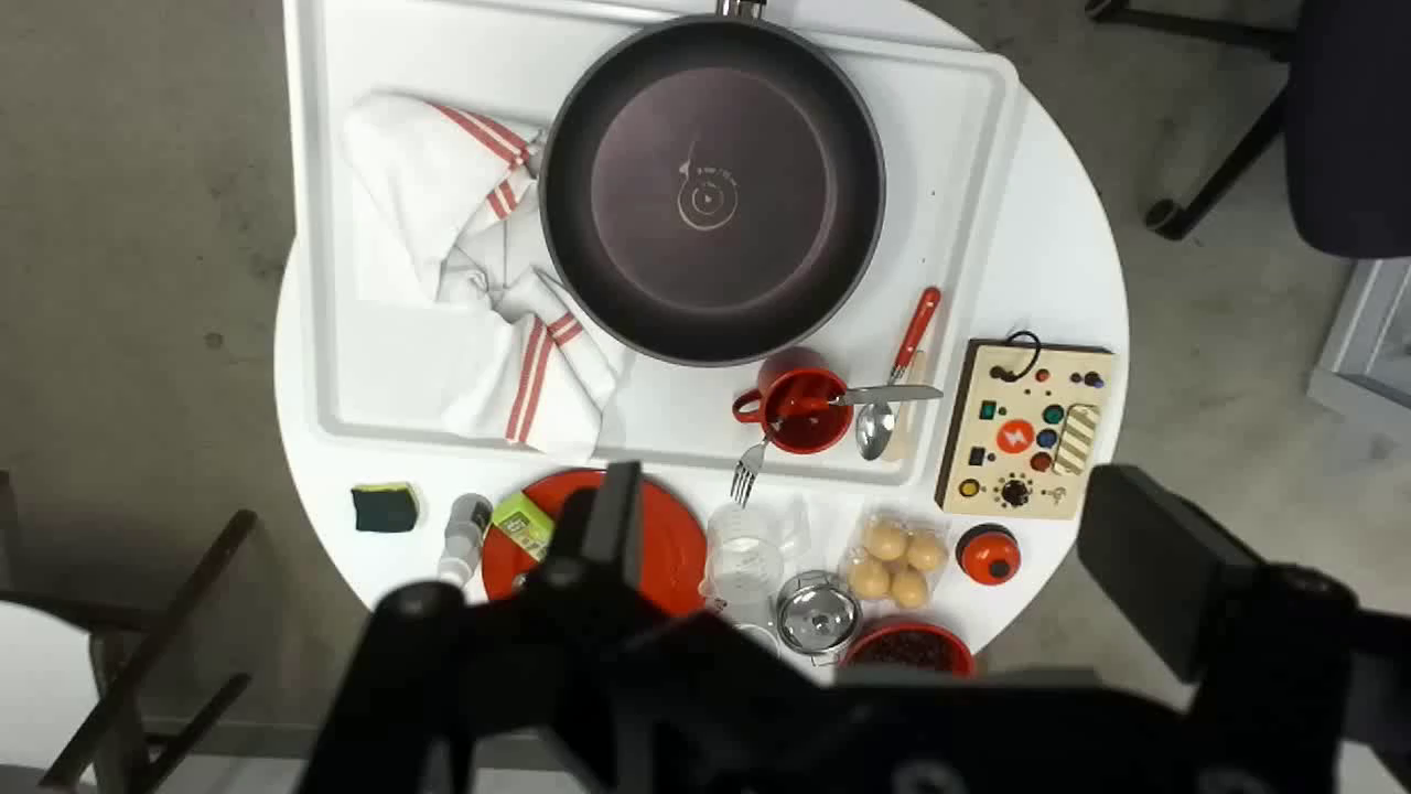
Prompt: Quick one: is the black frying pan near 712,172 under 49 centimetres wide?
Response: yes

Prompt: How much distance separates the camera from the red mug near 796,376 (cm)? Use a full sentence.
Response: The depth of the red mug near 796,376 is 78.3 centimetres.

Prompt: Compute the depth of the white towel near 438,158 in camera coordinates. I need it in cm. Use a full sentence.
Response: From where the picture was taken, the white towel near 438,158 is about 71.3 centimetres away.

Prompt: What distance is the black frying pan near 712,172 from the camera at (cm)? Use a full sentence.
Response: Along the camera's viewing axis, the black frying pan near 712,172 is 75.4 centimetres out.

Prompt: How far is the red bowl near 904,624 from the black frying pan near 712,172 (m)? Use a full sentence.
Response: Going straight from the red bowl near 904,624 to the black frying pan near 712,172 covers 0.536 metres.

